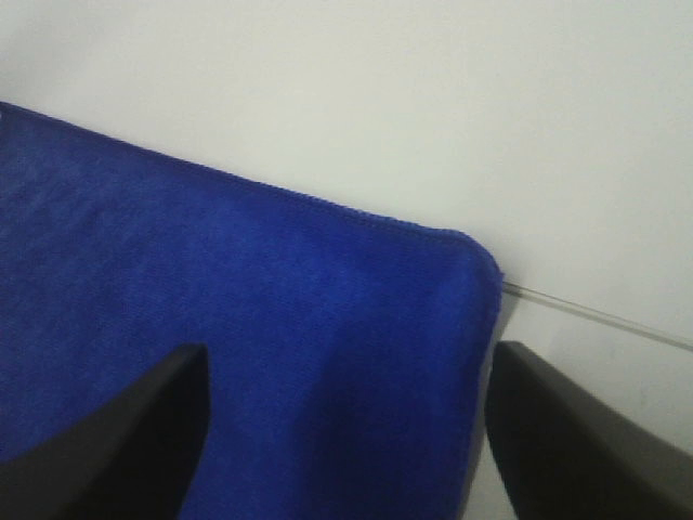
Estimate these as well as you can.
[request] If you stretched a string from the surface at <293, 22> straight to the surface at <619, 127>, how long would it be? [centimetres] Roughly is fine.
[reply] 14 centimeters
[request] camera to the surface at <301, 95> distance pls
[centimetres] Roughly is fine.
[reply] 22 centimeters
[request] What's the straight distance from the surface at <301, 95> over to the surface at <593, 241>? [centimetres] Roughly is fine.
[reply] 12 centimeters
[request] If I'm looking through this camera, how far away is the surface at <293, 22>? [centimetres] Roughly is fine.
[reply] 24 centimeters
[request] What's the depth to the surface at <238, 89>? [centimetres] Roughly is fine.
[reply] 23 centimeters
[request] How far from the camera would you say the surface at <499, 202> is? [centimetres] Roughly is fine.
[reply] 17 centimeters
